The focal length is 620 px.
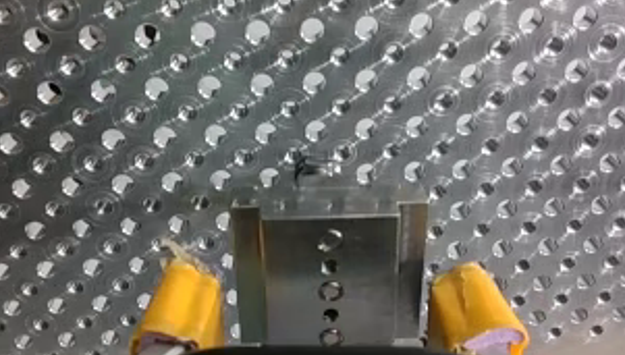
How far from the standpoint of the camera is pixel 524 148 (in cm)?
25.5

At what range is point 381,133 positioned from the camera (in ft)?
0.82

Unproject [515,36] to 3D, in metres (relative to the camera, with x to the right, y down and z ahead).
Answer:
(0.076, -0.053, 0.235)

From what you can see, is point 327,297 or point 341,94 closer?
point 327,297

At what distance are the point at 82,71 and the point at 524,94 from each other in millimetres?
169

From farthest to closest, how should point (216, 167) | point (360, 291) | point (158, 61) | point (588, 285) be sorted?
point (588, 285) → point (216, 167) → point (158, 61) → point (360, 291)

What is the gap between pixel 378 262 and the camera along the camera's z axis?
0.482 feet

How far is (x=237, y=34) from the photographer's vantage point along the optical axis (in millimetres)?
232

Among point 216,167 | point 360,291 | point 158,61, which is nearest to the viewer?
point 360,291

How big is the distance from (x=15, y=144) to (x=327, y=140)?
4.86 inches

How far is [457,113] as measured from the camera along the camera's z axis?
24.7 centimetres

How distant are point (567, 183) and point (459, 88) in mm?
65

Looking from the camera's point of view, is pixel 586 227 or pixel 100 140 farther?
pixel 586 227

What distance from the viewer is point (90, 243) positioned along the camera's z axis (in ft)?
0.89

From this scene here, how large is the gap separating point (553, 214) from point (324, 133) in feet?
0.35

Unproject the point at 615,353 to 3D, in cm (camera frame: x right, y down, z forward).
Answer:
(14.8, 8.6, 30.4)

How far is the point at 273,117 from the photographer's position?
0.810 ft

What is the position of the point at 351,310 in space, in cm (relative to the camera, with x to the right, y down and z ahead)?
(1.0, 3.3, 15.3)

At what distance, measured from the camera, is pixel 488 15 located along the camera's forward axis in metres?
0.23

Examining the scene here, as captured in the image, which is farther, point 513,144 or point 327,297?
point 513,144

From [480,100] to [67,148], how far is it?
0.539 ft

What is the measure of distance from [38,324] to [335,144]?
16.4cm

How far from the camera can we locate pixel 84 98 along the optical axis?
0.24 m
